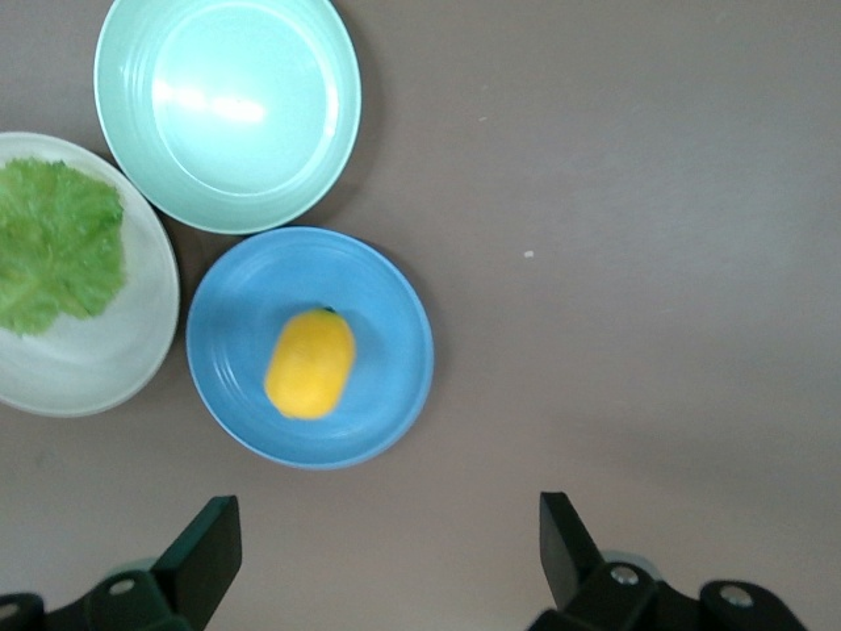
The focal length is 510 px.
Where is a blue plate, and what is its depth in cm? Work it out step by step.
Position in the image: (284, 272)
Edges: (187, 348), (432, 348)
Apparent size = 432 - 187 = 245 px
Actual size ≈ 19.8 cm
Distance = focal length × actual size / apparent size = 510 × 19.8 / 245 = 41.2 cm
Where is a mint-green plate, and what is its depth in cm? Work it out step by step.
Position in the image: (229, 99)
Edges: (99, 116), (359, 116)
Apparent size = 359 - 99 = 260 px
Actual size ≈ 18.8 cm
Distance = focal length × actual size / apparent size = 510 × 18.8 / 260 = 36.9 cm
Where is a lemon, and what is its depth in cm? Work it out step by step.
Position in the image: (313, 355)
Edges: (292, 416), (331, 309)
Apparent size = √((331 - 292)² + (416 - 309)²) = 114 px
Actual size ≈ 8.4 cm
Distance = focal length × actual size / apparent size = 510 × 8.4 / 114 = 37.6 cm
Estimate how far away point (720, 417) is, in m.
0.41
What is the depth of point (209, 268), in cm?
41.8
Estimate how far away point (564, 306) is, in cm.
40.3
